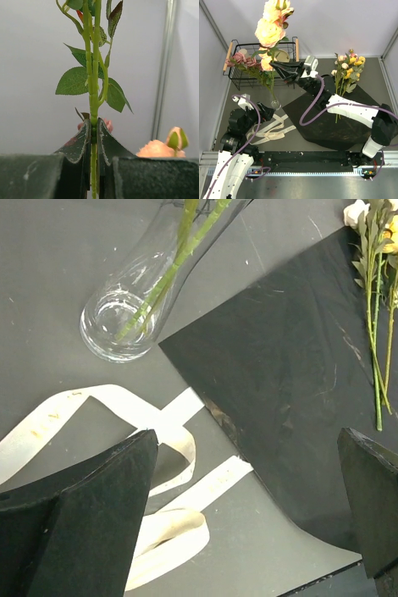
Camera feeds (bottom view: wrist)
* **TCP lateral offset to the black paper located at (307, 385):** right 8.2cm
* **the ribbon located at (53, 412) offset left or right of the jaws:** left 15.9cm
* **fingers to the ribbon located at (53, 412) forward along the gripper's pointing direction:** 8.0cm
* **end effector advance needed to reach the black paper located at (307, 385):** 21.4cm
